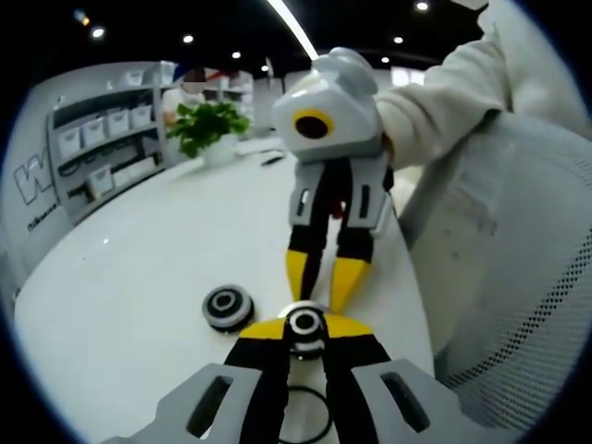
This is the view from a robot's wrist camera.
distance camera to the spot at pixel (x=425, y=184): 23 cm
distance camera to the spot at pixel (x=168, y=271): 20 cm
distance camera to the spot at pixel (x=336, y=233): 25 cm
